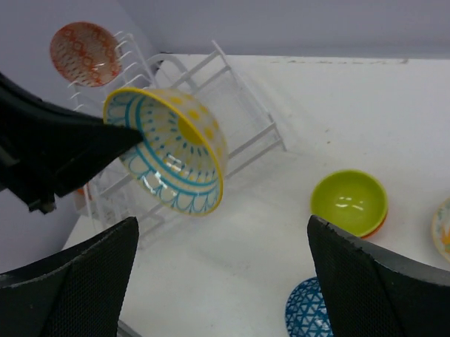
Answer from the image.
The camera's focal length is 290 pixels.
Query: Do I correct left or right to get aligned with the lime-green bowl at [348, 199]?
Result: Right.
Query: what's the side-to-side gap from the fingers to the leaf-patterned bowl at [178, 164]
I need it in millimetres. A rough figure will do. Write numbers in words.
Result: Forty-five millimetres left.
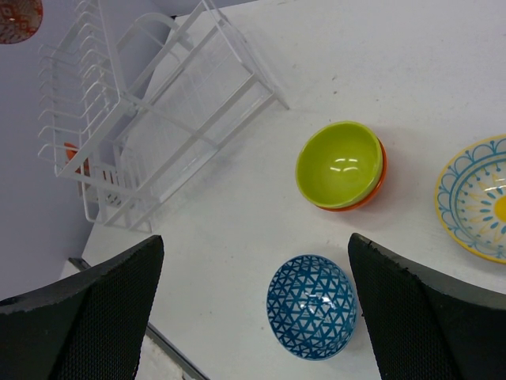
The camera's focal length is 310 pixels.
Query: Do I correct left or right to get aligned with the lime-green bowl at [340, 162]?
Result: Right.
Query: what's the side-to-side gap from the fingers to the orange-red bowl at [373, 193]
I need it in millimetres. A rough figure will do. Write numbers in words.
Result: One hundred thirty-one millimetres right.
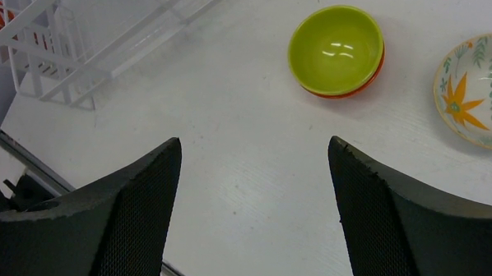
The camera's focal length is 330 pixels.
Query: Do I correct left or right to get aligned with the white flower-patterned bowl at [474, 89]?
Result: Right.
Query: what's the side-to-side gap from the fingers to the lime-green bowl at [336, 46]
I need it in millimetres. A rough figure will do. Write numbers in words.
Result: One hundred one millimetres right.
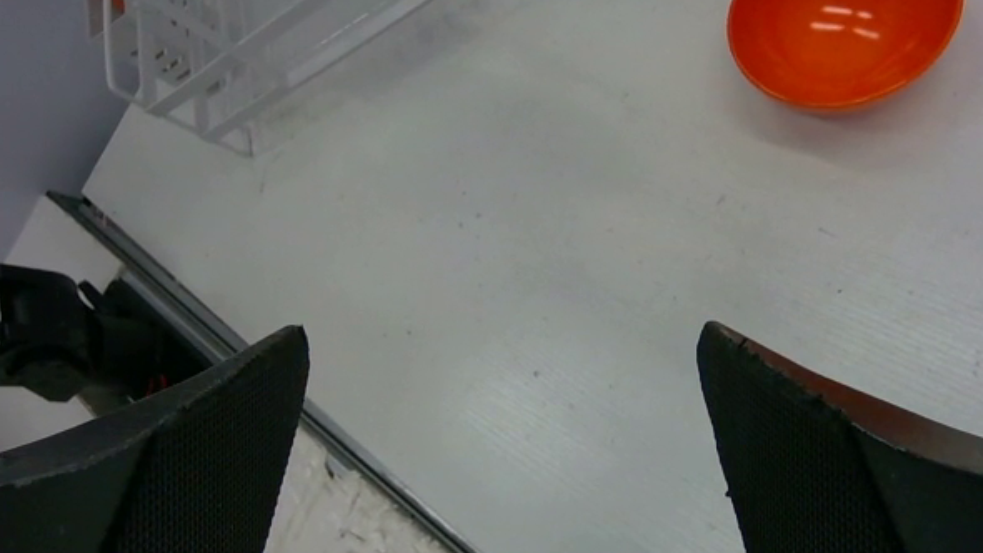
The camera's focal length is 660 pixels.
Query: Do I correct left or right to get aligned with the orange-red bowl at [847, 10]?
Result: Right.
